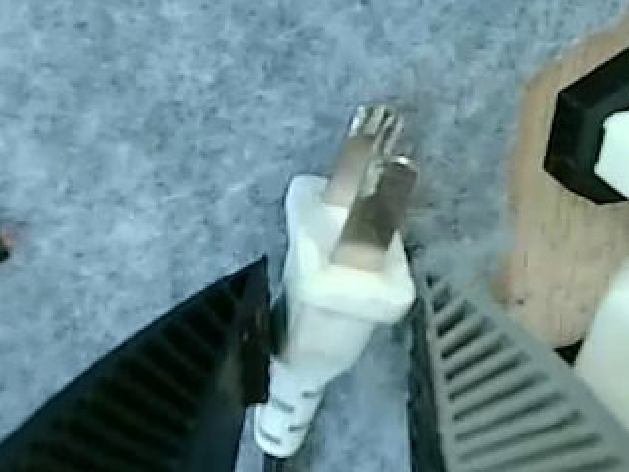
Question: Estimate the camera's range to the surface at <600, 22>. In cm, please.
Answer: 12.1 cm

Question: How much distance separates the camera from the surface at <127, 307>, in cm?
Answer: 12.2 cm

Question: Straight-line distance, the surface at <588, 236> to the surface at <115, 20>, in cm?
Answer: 8.4 cm

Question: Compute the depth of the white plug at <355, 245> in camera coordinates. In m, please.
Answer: 0.114 m

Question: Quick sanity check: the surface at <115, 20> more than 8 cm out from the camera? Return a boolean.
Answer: true

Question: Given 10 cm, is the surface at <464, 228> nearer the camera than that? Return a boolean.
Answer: false

